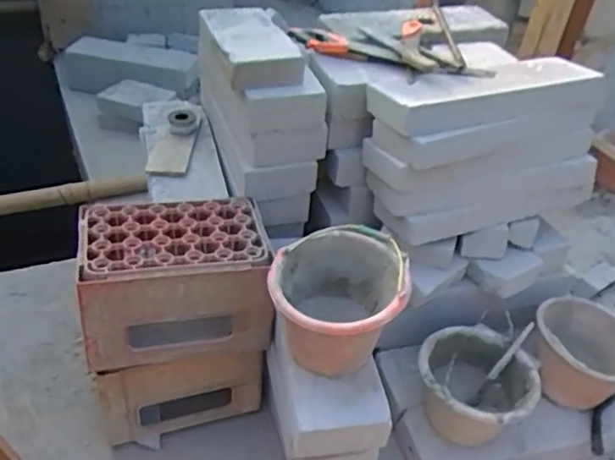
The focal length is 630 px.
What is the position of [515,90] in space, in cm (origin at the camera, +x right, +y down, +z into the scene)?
(52.9, -35.6, 159.7)

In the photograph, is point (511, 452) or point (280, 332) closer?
point (280, 332)

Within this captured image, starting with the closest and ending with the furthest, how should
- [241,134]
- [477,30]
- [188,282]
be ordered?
[188,282]
[241,134]
[477,30]

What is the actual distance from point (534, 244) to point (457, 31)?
0.74 m

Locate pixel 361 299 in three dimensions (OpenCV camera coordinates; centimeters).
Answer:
(12.8, 16.6, 148.9)

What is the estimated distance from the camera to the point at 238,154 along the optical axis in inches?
63.76

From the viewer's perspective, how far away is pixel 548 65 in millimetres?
1762

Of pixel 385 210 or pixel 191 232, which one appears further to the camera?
pixel 385 210

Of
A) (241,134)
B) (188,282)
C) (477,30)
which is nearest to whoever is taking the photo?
(188,282)

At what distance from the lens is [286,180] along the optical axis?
5.619ft

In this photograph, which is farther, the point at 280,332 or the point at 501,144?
the point at 501,144

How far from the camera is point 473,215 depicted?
1683mm

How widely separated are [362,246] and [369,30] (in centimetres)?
93.3

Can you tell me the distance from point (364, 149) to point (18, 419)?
3.925ft

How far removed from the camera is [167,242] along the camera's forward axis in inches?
58.23

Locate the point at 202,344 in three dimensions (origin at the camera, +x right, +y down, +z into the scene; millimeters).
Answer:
(-260, 283, 1550)

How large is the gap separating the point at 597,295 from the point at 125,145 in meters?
2.08

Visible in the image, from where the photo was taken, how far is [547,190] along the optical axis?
70.26 inches

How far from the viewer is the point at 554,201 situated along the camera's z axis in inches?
71.37

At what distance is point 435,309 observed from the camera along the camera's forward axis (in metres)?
1.84

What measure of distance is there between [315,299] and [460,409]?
1.442 feet

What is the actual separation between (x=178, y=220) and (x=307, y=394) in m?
0.53

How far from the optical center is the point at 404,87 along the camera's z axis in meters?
1.62
